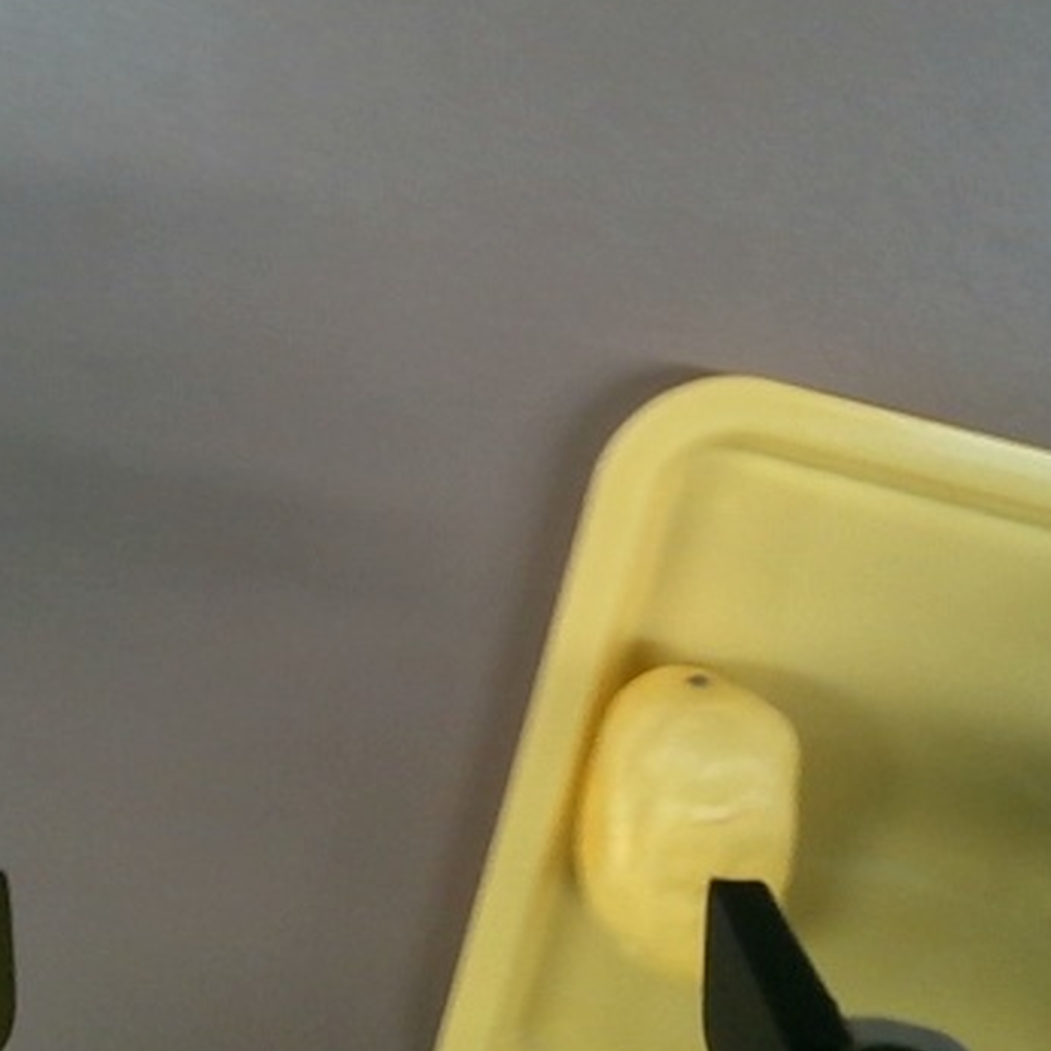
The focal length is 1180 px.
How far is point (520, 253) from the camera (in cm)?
29.2
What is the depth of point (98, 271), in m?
0.32
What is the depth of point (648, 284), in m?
0.29
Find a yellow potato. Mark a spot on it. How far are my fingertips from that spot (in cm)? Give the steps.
Where the fingertips would meet: at (360, 953), depth ≈ 16.4 cm
Yellow potato: at (691, 766), depth ≈ 29.4 cm
Forward = object depth − fingertip depth = 29.4 − 16.4 = 13.0 cm
Right of the fingertips ≈ 7.4 cm
Down from the fingertips ≈ 0.2 cm
Distance = √(forward² + right² + down²) = √(13.0² + 7.4² + 0.2²) = 15.0 cm
